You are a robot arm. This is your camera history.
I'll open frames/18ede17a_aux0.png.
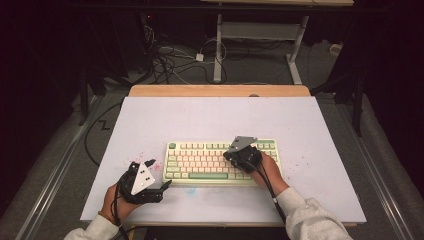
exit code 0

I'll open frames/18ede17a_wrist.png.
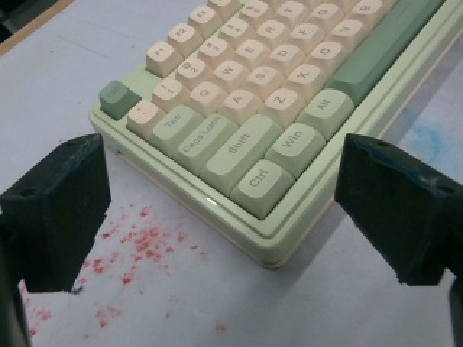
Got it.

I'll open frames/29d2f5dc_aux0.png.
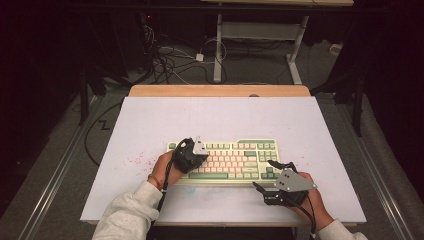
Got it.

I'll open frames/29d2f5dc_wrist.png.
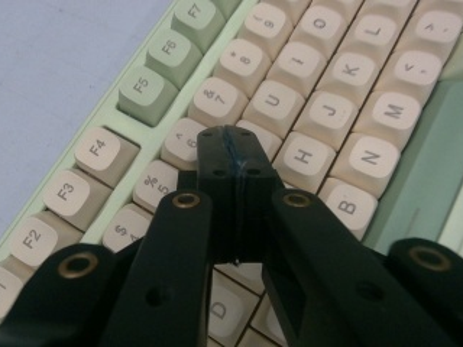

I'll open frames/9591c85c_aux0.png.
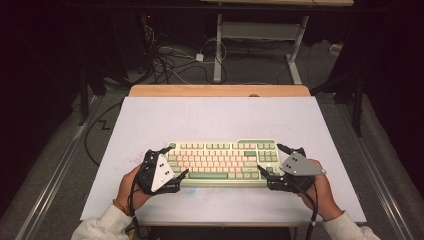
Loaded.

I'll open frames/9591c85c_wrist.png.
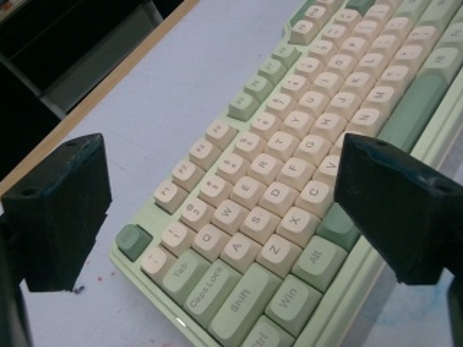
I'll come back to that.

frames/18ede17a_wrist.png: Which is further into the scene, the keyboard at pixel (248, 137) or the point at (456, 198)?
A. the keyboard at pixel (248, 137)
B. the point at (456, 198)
A.
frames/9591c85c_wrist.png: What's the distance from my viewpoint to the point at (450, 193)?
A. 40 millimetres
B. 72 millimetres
B.
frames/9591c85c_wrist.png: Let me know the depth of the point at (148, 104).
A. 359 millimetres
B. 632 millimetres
A.
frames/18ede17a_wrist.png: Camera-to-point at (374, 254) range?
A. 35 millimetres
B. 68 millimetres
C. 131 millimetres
C.
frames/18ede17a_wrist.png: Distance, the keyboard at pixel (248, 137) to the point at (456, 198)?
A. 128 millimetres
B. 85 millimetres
B.
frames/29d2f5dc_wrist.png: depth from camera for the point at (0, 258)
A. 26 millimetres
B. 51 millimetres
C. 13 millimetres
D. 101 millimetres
D.
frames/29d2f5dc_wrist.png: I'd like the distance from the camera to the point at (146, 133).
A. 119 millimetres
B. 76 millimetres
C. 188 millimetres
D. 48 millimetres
A.
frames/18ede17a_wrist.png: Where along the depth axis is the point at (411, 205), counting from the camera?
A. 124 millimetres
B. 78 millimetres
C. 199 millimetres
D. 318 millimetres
B.
